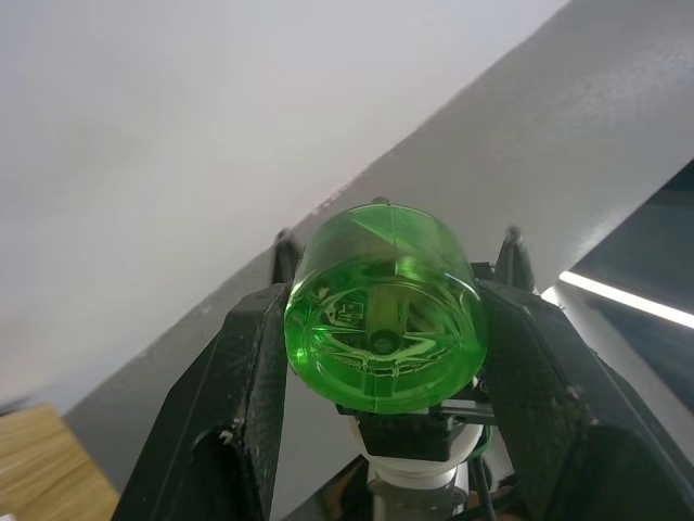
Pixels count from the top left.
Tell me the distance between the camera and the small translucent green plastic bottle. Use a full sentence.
Relative to the camera, the small translucent green plastic bottle sits at a depth of 90 mm.
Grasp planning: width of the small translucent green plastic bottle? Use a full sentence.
Width-wise, the small translucent green plastic bottle comes in at 41 mm.
